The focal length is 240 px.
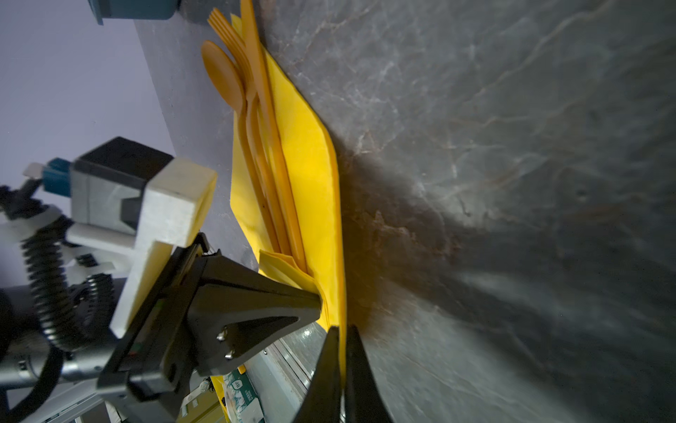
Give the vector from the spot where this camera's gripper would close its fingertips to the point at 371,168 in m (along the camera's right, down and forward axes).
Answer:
(0.014, -0.065, 0.009)

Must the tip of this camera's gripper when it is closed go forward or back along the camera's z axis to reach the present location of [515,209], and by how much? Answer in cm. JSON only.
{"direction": "back", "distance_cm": 2.8}

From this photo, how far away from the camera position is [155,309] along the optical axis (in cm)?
13.3

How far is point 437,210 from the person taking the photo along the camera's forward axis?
0.279ft

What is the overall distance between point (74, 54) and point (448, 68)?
0.744 meters

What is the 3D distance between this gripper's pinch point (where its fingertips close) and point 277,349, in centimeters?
28.9

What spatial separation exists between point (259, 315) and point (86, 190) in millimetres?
104

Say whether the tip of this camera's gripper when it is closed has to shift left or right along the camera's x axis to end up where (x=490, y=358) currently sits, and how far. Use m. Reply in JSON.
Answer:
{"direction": "right", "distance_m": 0.055}

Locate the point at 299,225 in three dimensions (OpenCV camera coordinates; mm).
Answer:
(-30, 14, 167)

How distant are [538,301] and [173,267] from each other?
0.191 meters

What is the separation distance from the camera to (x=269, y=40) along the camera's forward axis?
134mm

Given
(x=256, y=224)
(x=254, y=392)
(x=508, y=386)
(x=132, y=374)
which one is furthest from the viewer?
(x=254, y=392)

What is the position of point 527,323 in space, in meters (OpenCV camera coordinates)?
(0.057, 0.034, 0.073)

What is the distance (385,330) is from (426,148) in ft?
0.310

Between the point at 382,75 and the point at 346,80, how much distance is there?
19mm

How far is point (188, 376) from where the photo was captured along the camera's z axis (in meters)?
0.147

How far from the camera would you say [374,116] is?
0.094 meters

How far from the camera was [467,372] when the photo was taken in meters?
0.095

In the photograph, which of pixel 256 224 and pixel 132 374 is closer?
pixel 132 374

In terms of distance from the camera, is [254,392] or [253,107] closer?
[253,107]

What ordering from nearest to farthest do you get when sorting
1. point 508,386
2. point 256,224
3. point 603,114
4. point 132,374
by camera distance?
point 603,114, point 508,386, point 132,374, point 256,224

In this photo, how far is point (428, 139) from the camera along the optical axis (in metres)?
0.080

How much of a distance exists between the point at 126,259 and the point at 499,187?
0.571 feet

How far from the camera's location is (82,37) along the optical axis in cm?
48.2

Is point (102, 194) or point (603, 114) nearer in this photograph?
point (603, 114)

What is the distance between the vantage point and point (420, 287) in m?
0.101

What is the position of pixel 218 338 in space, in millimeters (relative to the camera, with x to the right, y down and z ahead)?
(-76, 78, 147)
